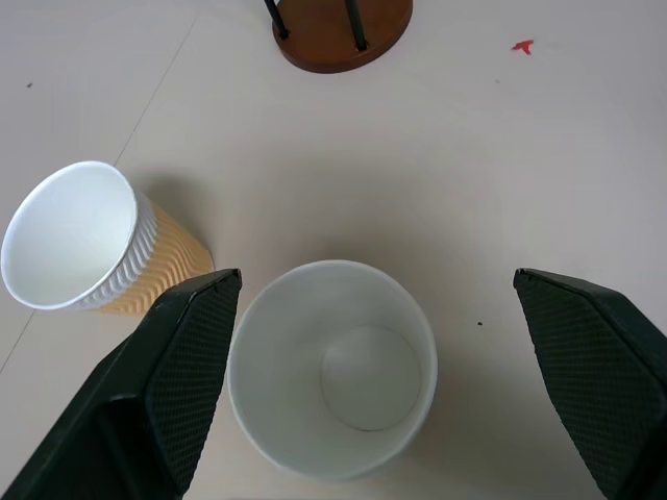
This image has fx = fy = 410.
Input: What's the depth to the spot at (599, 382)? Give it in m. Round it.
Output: 0.07 m
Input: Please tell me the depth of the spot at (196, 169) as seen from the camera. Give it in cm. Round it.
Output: 29 cm
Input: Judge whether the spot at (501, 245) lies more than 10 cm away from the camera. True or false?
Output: True
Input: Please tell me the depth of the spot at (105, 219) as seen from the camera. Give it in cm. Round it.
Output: 21 cm
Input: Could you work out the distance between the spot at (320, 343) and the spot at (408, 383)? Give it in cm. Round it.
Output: 5 cm
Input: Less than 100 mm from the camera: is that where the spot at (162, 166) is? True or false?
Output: False
